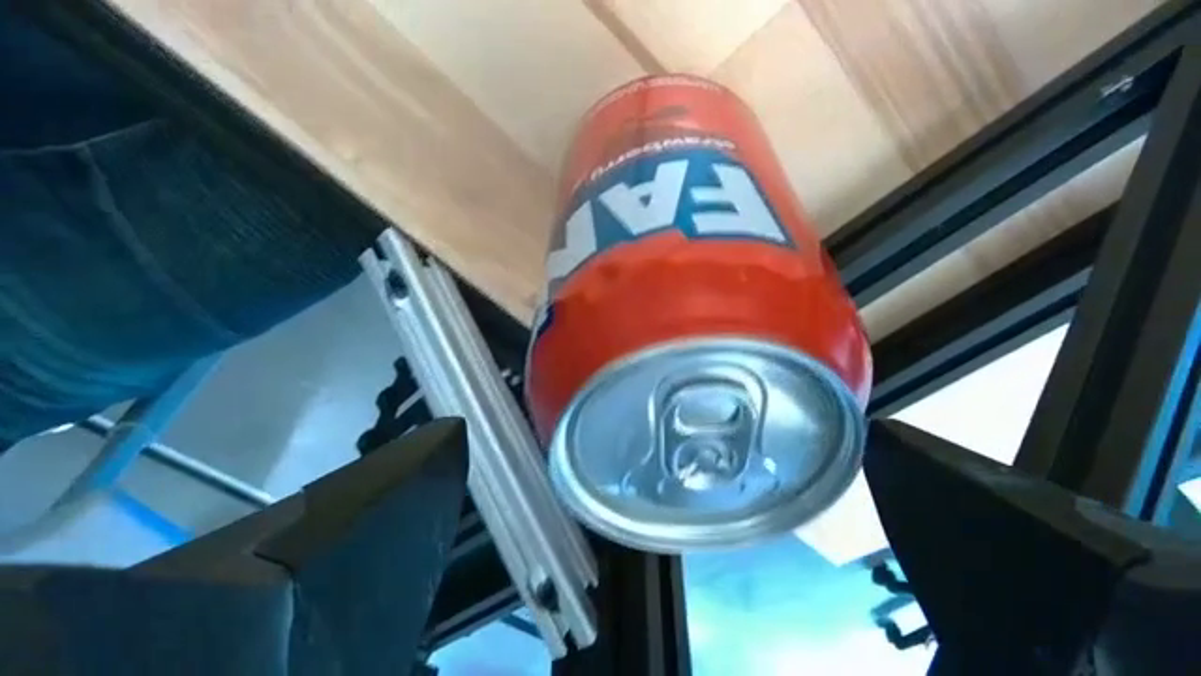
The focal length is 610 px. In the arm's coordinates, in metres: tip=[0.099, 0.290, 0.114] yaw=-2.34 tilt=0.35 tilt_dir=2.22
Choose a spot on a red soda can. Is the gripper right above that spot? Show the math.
Red soda can: at (695, 378)
Going straight down, the gripper lands at: (667, 433)
Offset right in the picture ≈ 0.004 m
Offset up in the picture ≈ 0.012 m
Picture right, in the arm's axes = (cos(yaw), sin(yaw)) = (cos(-2.34), sin(-2.34)) = (-0.696, -0.718)
Picture up, in the arm's axes = (-sin(yaw), cos(yaw)) = (0.718, -0.696)
Move = offset right * picture right + offset up * picture up = 0.004 * (-0.696, -0.718) + 0.012 * (0.718, -0.696) = (0.006, -0.011) m
Target = tip + move = (0.099, 0.290) + (0.006, -0.011) = (0.105, 0.279) m
Distance to move = sqrt(0.006^2 + (-0.011)^2) = 0.013 m
Lined up (within 0.02 m)? 0.013 < 0.02, so yes
